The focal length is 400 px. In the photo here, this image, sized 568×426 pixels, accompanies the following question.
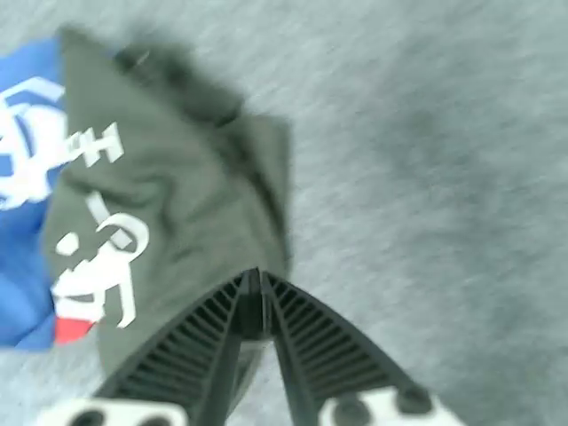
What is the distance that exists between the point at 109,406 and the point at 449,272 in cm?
24.1

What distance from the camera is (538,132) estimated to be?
10.31 inches

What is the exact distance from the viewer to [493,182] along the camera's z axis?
0.265m

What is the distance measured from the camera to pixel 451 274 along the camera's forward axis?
26.7cm

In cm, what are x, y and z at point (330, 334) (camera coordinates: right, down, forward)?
(1.2, 3.0, 9.9)

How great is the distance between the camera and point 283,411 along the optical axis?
0.914ft

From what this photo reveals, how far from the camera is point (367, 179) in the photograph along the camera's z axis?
275mm

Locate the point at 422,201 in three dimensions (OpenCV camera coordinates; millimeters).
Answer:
(94, -8, 271)

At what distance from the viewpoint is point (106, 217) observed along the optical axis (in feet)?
0.743

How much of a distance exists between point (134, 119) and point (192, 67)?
0.087 metres

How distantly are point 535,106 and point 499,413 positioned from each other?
20.2 cm

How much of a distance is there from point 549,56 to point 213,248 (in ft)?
0.828

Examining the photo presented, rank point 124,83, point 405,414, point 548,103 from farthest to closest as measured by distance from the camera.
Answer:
1. point 548,103
2. point 124,83
3. point 405,414

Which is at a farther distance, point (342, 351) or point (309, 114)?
point (309, 114)

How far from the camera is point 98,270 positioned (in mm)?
237

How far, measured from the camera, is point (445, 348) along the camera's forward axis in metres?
0.268

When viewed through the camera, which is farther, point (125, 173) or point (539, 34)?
point (539, 34)
